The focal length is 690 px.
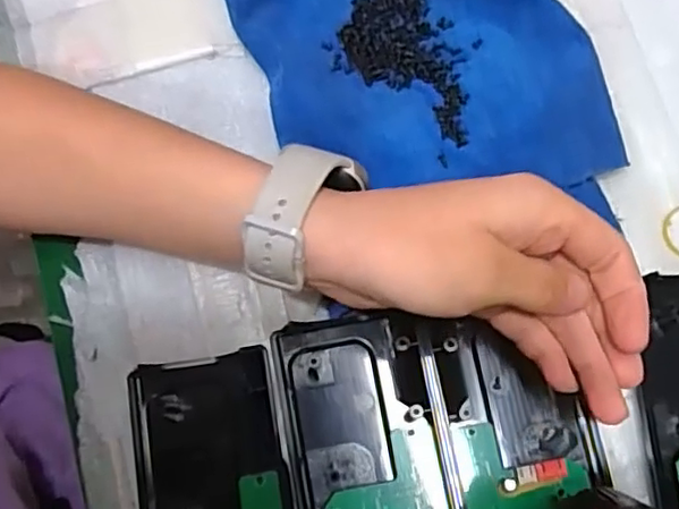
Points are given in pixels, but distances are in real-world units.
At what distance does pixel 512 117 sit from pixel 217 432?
0.683 feet

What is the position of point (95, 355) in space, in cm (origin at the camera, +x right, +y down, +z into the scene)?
(-11.7, 4.9, 33.5)

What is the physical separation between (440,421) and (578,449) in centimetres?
6.4

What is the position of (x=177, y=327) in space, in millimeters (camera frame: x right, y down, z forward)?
(-77, 34, 330)

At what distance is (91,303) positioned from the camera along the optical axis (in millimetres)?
342

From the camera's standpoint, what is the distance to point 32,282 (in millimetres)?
1002

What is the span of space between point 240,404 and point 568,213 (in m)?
0.167

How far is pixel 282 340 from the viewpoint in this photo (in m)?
0.320

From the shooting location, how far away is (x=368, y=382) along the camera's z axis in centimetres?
31.9

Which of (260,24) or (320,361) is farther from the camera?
(260,24)

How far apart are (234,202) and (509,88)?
16.1cm

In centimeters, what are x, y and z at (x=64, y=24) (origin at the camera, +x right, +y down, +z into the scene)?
(-14.5, -12.1, 37.8)

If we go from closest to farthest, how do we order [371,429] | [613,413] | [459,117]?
[613,413] → [371,429] → [459,117]

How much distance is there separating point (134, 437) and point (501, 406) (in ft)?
0.553

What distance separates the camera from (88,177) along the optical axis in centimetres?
28.0

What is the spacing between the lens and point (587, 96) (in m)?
0.336

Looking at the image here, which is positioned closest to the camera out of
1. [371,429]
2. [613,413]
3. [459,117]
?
[613,413]

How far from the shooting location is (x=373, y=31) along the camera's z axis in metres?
0.364

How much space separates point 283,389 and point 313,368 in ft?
0.054

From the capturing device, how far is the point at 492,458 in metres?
0.297

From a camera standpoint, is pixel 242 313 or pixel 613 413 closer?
pixel 613 413

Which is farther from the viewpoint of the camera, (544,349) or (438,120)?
(438,120)

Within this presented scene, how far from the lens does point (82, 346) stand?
0.337m
